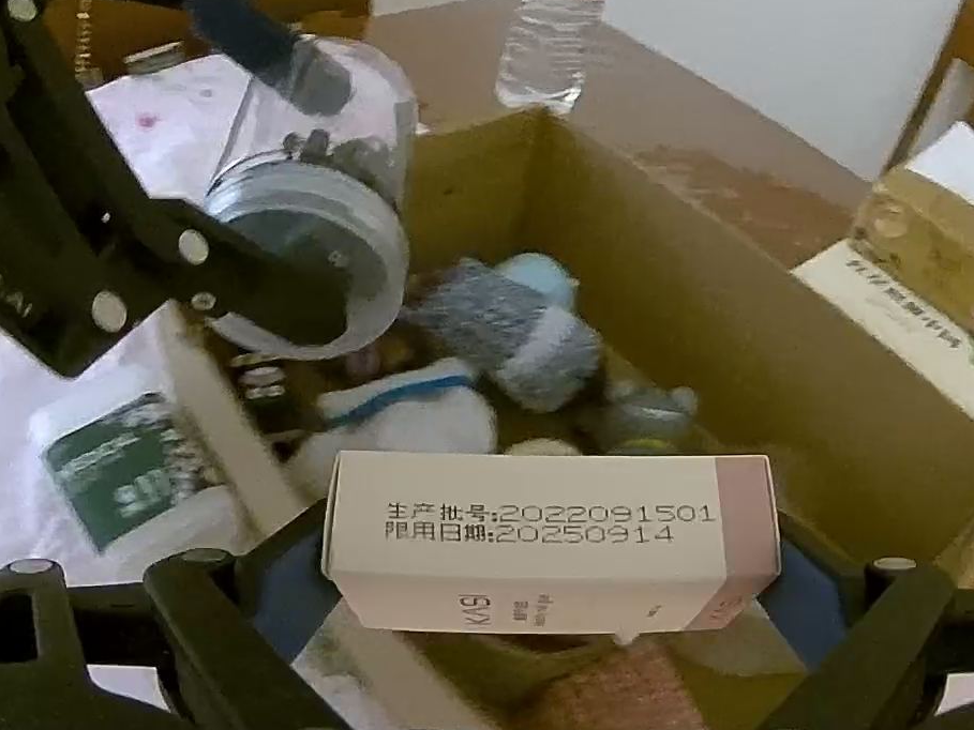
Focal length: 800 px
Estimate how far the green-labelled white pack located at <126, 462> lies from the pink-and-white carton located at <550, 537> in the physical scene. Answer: 22.1 centimetres
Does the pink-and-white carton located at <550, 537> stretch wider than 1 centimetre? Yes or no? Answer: yes
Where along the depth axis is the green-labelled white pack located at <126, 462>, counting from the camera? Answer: 26.8 centimetres
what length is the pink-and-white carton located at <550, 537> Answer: 7.0 centimetres
